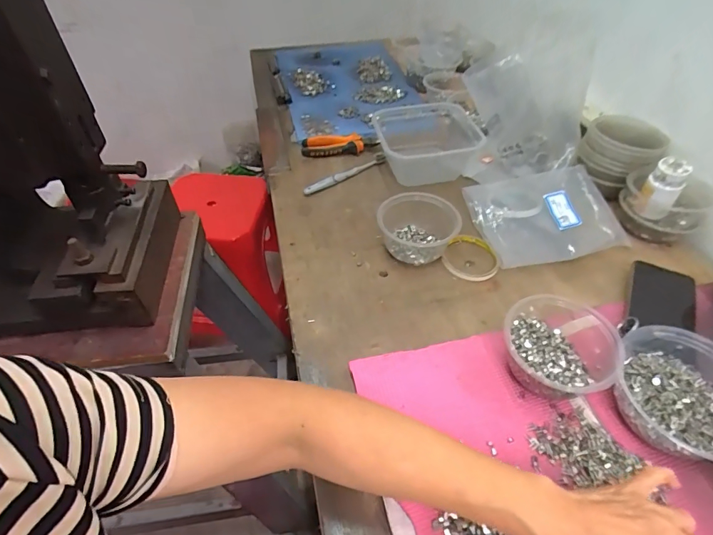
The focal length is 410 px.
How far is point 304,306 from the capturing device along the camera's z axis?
529 mm

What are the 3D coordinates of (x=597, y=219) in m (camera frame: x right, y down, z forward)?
(0.369, -0.074, 0.624)

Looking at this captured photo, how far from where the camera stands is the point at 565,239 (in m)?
0.597

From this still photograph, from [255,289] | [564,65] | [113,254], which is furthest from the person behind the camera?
[255,289]

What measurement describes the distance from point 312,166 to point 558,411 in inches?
21.50

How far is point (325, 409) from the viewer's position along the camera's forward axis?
0.320 m

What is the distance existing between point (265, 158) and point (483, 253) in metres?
0.444

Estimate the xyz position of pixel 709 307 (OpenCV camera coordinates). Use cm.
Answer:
(46.0, 5.2, 53.0)

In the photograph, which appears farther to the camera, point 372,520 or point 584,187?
point 584,187

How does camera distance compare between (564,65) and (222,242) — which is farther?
(222,242)

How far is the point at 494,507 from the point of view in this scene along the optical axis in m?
0.298

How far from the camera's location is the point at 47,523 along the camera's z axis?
7.49 inches

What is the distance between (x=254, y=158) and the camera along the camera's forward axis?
1.617m

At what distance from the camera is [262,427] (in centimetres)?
29.2

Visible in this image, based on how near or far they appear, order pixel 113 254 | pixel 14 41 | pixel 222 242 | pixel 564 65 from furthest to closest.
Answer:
pixel 222 242 → pixel 564 65 → pixel 113 254 → pixel 14 41

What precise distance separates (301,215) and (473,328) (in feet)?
1.075

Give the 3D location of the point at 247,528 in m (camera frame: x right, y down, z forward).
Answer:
(-0.245, 0.583, 0.911)

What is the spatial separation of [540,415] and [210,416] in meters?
0.331

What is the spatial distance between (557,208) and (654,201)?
0.123 meters

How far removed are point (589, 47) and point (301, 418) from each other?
684mm

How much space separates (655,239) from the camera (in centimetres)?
61.4

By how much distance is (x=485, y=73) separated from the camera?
669 mm

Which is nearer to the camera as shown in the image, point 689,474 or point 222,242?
point 689,474
